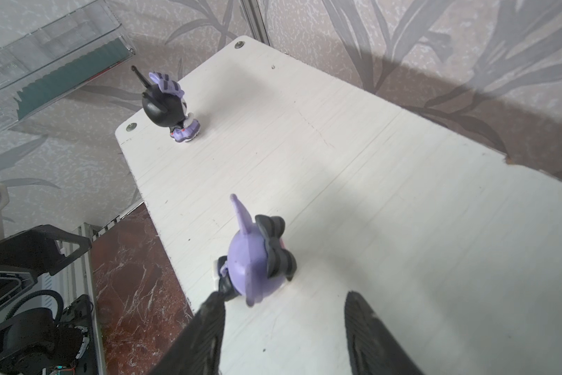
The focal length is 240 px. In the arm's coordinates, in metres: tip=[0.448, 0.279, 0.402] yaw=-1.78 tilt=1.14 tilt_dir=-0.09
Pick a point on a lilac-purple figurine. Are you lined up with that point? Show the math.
Lilac-purple figurine: at (256, 266)
Spot straight below the gripper: (299, 316)
Error right in the image: about -0.013 m
Error up in the image: about 0.016 m
Image right, in the arm's axes = (cos(yaw), sin(yaw)) = (cos(-1.78), sin(-1.78)) = (-0.208, -0.978)
Image up, in the arm's axes = (-sin(yaw), cos(yaw)) = (0.978, -0.208)
Move = error right * image right + error up * image up = -0.013 * (-0.208, -0.978) + 0.016 * (0.978, -0.208) = (0.018, 0.009) m
Target = tip + move = (0.448, 0.279) + (0.018, 0.009) = (0.466, 0.288) m
Length of the move = sqrt(0.018^2 + 0.009^2) = 0.02012 m
Lined up (within 0.02 m)? 0.02012 >= 0.02, so no
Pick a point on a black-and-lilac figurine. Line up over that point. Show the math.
Black-and-lilac figurine: at (165, 107)
Spot straight below the gripper: (299, 316)
Error right in the image: about -0.093 m
Error up in the image: about 0.135 m
Image right, in the arm's axes = (cos(yaw), sin(yaw)) = (cos(-1.78), sin(-1.78)) = (-0.208, -0.978)
Image up, in the arm's axes = (-sin(yaw), cos(yaw)) = (0.978, -0.208)
Move = error right * image right + error up * image up = -0.093 * (-0.208, -0.978) + 0.135 * (0.978, -0.208) = (0.151, 0.063) m
Target = tip + move = (0.448, 0.279) + (0.151, 0.063) = (0.599, 0.342) m
Length of the move = sqrt(0.151^2 + 0.063^2) = 0.164 m
Lined up to begin with (within 0.02 m)? 0.164 >= 0.02, so no
